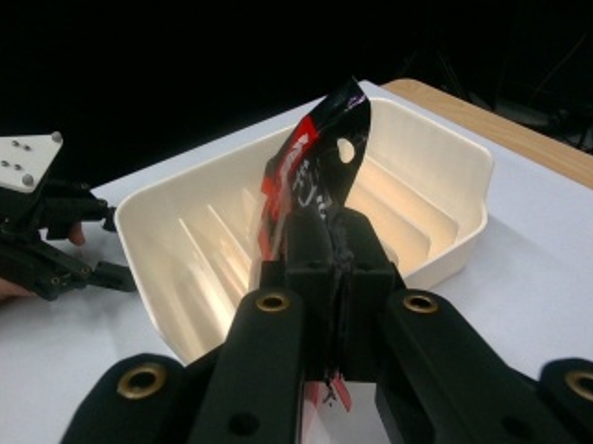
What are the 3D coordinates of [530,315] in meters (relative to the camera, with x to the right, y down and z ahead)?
(0.160, 0.064, 0.279)

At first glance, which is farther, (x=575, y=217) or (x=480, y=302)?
(x=575, y=217)

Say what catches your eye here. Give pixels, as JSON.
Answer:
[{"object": "packet", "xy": [312, 176]}]

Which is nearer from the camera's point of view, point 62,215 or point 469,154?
point 469,154

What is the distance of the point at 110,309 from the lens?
321 mm

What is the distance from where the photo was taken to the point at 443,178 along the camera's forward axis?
1.008ft

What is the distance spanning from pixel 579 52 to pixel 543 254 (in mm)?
1181

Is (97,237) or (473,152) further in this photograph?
(97,237)

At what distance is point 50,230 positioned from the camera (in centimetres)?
33.7

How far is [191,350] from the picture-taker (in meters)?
0.265

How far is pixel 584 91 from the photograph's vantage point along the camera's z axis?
125.2 centimetres

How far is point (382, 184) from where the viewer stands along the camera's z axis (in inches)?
12.63

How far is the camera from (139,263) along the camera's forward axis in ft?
0.859

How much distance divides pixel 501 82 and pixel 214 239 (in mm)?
1325

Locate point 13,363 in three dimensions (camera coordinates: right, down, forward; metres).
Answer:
(-0.214, 0.107, 0.295)

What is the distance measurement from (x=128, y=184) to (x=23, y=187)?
0.196 m

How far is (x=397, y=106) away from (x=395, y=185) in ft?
0.221

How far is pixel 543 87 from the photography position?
4.216ft
